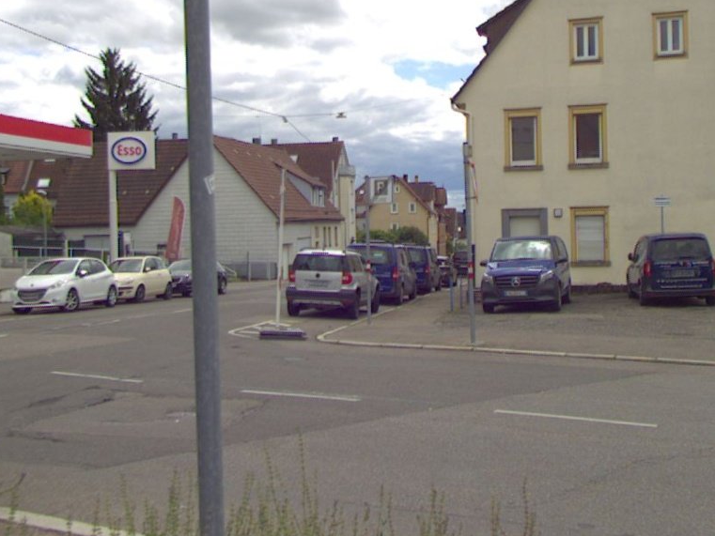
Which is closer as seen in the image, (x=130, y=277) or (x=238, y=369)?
(x=238, y=369)

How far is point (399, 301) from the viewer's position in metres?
27.0

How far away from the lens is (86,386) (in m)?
10.4

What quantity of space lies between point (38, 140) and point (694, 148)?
70.6 feet

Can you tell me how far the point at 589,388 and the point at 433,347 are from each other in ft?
15.4

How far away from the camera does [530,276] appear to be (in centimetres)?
2268

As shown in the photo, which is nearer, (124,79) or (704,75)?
(704,75)

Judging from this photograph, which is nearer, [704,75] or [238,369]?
[238,369]

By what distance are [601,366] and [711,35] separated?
19.5 metres

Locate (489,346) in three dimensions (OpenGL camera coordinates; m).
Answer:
(2.07, -1.18, -14.80)

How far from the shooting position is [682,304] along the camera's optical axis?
21820 millimetres

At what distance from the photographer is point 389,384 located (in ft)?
34.4

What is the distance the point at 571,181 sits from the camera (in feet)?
97.1

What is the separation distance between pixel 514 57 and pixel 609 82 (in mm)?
3013

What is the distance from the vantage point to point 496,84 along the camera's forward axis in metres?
29.9

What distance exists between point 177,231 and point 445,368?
39.0 meters

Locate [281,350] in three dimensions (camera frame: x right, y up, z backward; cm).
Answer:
(-117, -121, -1426)

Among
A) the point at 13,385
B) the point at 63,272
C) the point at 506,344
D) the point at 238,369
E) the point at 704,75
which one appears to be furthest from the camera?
the point at 704,75

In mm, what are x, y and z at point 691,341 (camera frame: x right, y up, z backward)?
(5076, -1063, -14566)

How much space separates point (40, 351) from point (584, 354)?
7.99 m

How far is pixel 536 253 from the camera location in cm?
2322

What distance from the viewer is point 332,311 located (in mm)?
23061

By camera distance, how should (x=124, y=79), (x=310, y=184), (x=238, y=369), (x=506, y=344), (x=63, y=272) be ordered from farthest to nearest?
(x=124, y=79)
(x=310, y=184)
(x=63, y=272)
(x=506, y=344)
(x=238, y=369)
